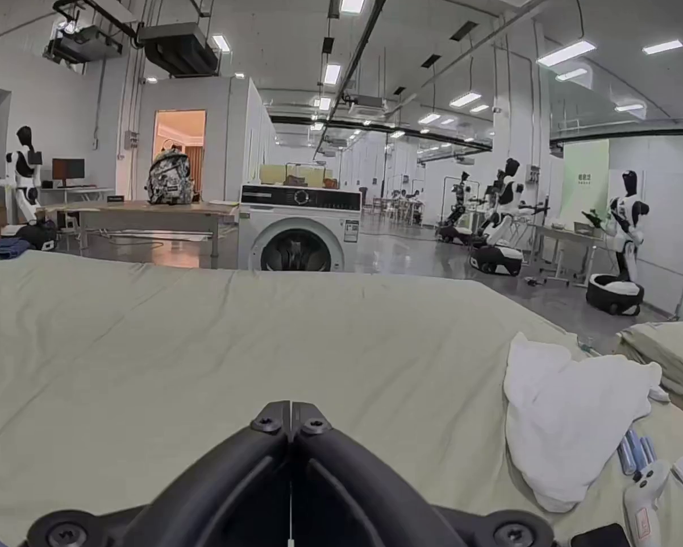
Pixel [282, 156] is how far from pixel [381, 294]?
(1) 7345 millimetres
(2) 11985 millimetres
(1) 7345 millimetres
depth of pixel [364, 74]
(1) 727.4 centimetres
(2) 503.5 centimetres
(1) 727.4 centimetres
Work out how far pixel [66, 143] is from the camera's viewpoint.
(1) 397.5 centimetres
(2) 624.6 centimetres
(1) 397.5 centimetres
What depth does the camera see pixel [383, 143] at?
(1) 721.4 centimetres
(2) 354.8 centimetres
(1) 721.4 centimetres
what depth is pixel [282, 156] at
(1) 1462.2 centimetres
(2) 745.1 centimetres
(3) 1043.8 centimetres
(2) 745.1 centimetres
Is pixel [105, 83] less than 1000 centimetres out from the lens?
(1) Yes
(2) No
(1) Yes
